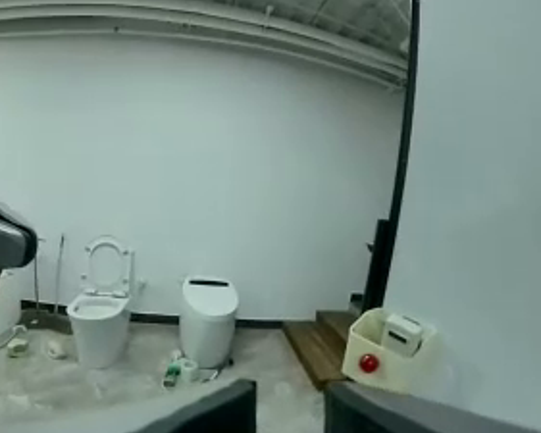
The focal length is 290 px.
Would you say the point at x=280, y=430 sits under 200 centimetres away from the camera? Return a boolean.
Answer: True
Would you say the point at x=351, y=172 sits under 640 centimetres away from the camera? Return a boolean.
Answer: True
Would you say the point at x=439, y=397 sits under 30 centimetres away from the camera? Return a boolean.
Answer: False
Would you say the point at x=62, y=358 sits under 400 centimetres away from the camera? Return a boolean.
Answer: True
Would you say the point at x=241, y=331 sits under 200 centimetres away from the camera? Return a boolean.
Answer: False
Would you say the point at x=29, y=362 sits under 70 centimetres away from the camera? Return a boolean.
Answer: False
